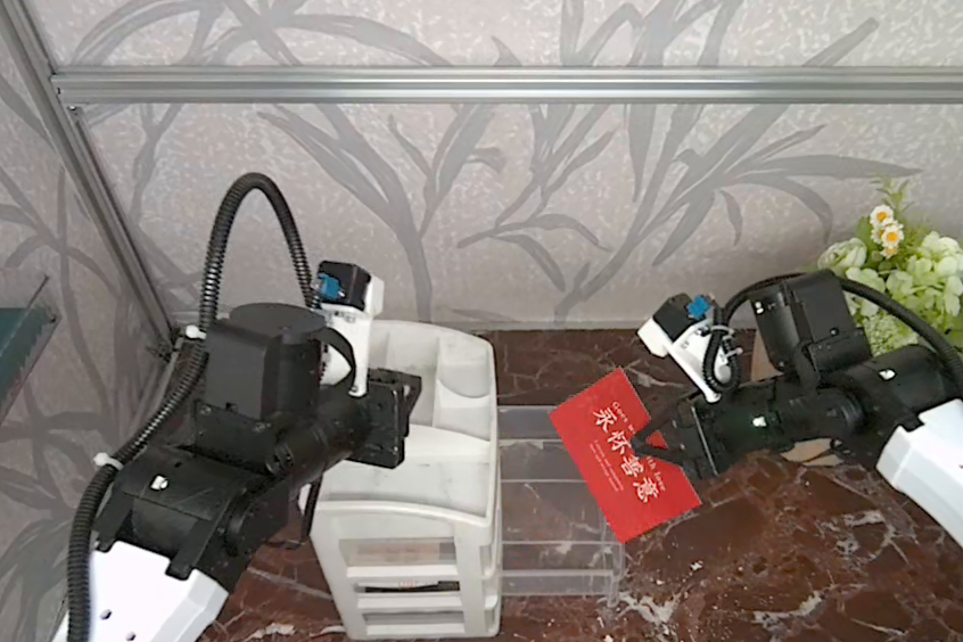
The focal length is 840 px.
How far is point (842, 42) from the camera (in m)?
0.954
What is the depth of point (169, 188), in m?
1.085
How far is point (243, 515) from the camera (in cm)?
46.6
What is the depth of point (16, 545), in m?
0.932
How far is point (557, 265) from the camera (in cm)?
119.7
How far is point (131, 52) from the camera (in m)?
0.949
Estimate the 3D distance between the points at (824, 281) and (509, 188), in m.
0.566
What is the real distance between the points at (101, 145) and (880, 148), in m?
0.968
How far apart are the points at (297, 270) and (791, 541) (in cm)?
69.4
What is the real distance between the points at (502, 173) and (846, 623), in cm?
68.2
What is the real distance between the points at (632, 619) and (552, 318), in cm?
50.0
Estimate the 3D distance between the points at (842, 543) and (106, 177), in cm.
101.6
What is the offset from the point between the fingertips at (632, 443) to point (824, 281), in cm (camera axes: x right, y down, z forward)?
12.2, -12.7, -15.7
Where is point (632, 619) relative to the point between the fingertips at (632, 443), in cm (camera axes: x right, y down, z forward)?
2.2, 20.9, 17.7
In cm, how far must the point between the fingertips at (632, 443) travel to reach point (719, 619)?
29.5
